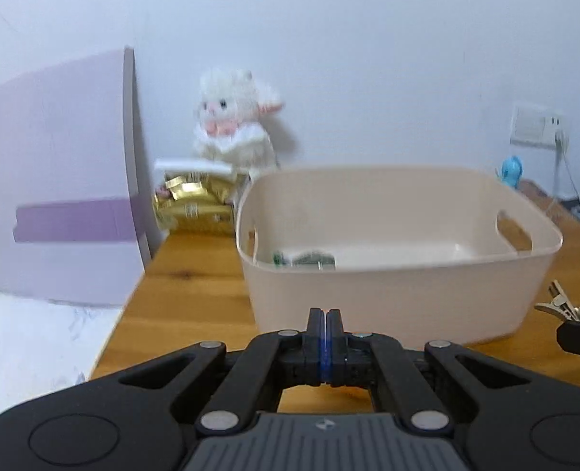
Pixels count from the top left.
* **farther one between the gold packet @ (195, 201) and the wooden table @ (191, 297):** The gold packet
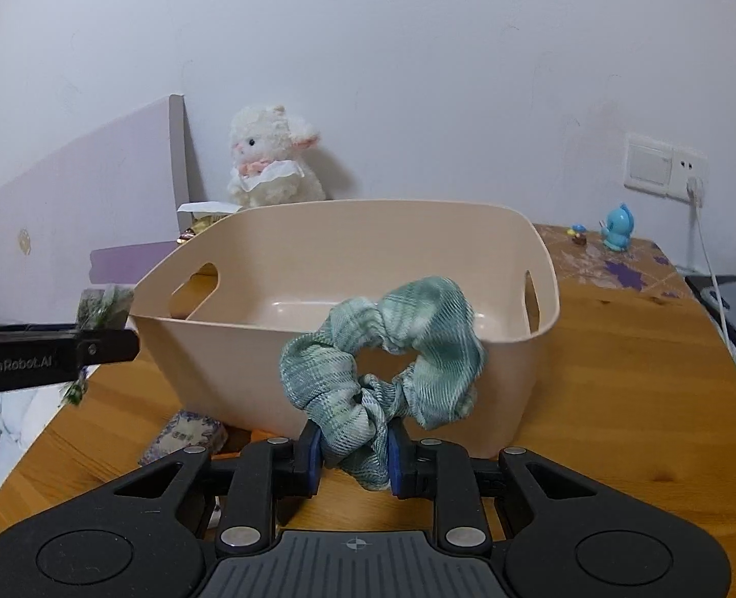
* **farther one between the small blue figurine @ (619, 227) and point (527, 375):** The small blue figurine @ (619, 227)
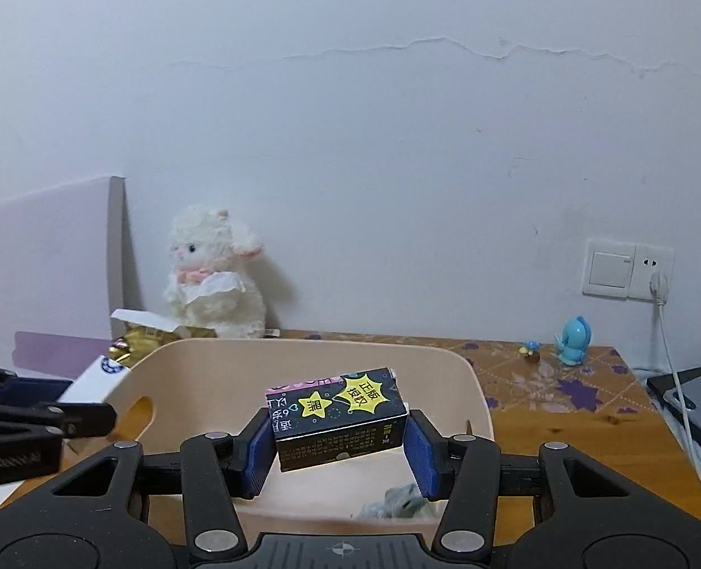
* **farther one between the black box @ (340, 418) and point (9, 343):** Point (9, 343)
